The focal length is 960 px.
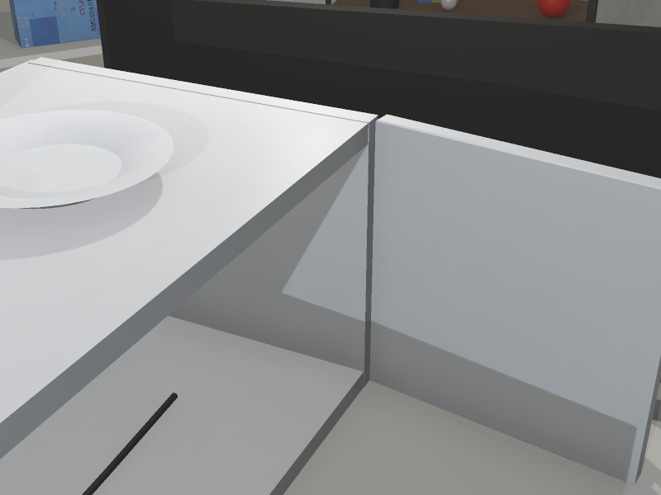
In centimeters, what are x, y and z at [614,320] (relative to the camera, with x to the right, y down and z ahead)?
(17.9, 4.6, 60.2)

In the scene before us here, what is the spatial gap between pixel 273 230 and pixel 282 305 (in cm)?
6.5

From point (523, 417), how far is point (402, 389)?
99 millimetres

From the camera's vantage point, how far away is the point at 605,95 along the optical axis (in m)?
0.953

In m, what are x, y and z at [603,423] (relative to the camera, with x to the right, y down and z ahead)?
(0.183, 0.118, 0.639)

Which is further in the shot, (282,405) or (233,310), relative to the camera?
(233,310)

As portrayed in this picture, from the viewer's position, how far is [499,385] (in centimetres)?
67.7

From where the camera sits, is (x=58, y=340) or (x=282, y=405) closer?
(x=58, y=340)

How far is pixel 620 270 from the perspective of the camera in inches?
23.06

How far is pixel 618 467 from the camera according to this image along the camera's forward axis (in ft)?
2.123

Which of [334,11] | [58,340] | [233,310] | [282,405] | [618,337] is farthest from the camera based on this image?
[334,11]

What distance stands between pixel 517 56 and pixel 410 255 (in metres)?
0.369

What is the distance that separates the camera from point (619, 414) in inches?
24.77

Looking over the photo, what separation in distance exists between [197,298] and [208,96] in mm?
181

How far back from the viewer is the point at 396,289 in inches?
27.36

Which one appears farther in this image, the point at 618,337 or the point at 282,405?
the point at 282,405

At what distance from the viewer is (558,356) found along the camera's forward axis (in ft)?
2.094

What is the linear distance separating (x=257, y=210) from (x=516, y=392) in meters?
0.255

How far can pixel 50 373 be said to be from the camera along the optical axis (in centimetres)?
39.4

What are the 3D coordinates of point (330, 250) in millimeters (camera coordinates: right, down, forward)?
(0, 2, 700)

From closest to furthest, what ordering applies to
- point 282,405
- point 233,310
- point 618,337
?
point 618,337, point 282,405, point 233,310

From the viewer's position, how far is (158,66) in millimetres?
1068

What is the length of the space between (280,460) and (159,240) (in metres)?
0.221
